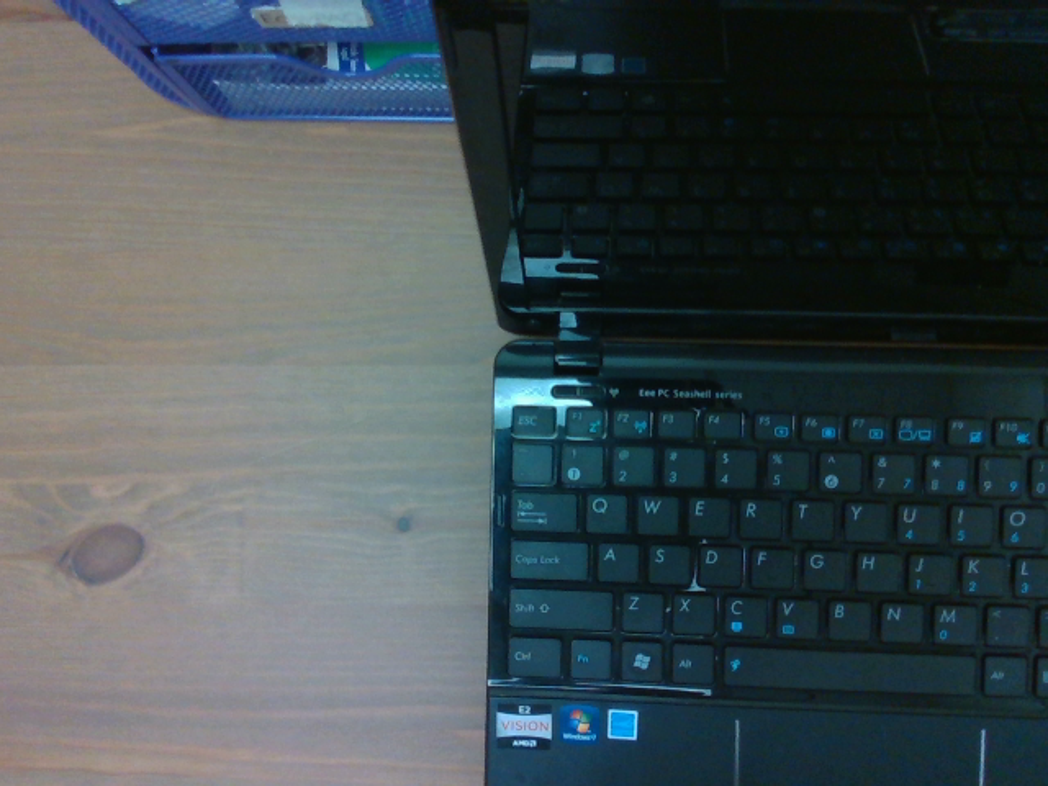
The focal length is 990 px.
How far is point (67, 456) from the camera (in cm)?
37.8
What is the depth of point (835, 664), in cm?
32.7
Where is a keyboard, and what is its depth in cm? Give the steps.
Position in the image: (772, 555)
Edge pixels: (768, 699), (776, 353)
Apparent size = √((776 - 768)² + (699 - 353)²) = 346 px
True size ≈ 11.4 cm
Depth = focal length · true size / apparent size = 990 · 11.4 / 346 = 32.6 cm
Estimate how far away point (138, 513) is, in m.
0.375
